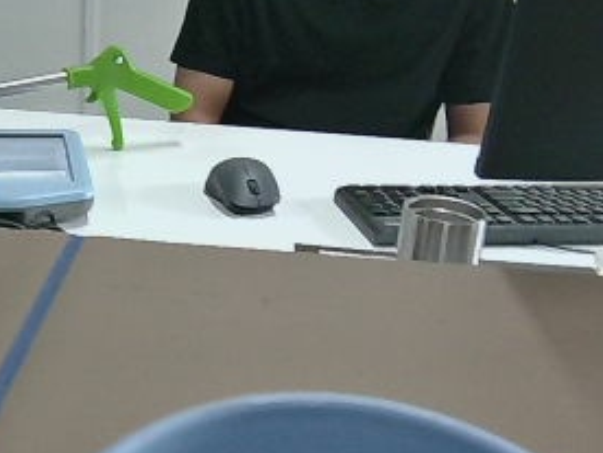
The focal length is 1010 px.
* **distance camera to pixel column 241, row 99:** 59.7 in
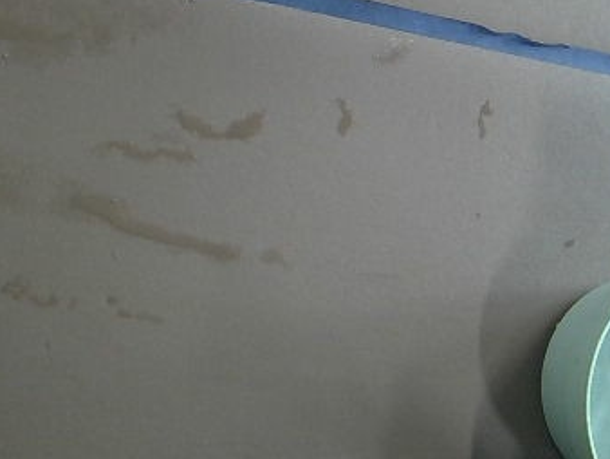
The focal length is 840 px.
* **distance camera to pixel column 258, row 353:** 13.8 in
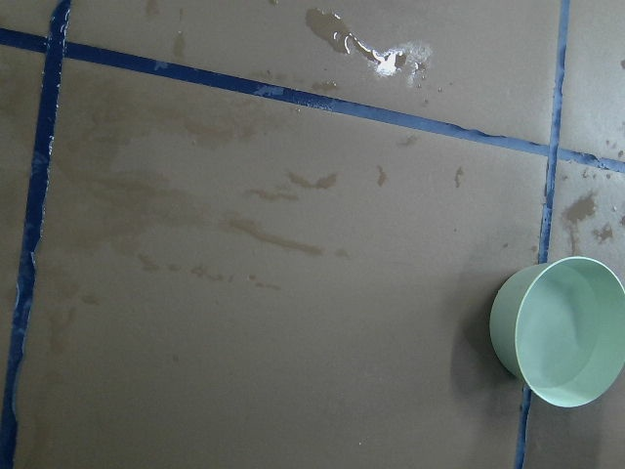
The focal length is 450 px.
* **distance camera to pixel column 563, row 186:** 16.1 in
